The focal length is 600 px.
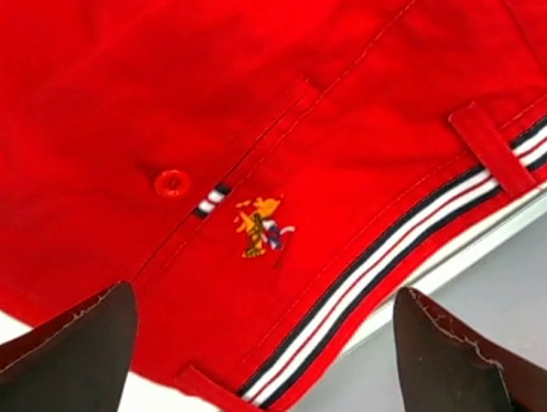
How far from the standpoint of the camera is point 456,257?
12.18 inches

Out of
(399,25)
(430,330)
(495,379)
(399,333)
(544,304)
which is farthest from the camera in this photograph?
(544,304)

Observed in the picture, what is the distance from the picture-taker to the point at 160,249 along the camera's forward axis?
10.20 inches

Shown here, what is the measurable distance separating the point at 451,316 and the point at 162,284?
16.8 cm

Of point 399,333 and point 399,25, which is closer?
point 399,333

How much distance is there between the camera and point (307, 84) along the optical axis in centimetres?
24.0

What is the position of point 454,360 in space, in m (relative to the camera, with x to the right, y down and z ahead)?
(0.030, 0.025, 0.095)

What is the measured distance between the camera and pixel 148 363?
0.277 metres

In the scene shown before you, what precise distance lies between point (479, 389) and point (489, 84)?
18.9cm

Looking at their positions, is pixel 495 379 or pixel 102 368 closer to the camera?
pixel 495 379

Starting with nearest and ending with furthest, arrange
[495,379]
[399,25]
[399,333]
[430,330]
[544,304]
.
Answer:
1. [495,379]
2. [430,330]
3. [399,333]
4. [399,25]
5. [544,304]

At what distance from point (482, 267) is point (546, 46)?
124 millimetres

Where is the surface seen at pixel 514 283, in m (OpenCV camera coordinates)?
(0.126, 0.040, 0.307)

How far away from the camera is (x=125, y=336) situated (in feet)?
0.459

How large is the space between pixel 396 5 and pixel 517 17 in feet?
0.152

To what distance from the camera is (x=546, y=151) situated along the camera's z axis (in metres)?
0.258

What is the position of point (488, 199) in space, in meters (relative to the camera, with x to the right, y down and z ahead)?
(0.097, -0.003, 0.268)

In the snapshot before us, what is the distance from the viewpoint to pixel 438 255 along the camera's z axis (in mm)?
304

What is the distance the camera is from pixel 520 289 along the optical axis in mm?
305

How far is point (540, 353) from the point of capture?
0.276 metres

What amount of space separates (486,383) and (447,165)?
190 mm

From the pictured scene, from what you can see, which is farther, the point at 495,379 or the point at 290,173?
the point at 290,173

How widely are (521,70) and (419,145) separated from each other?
50 millimetres
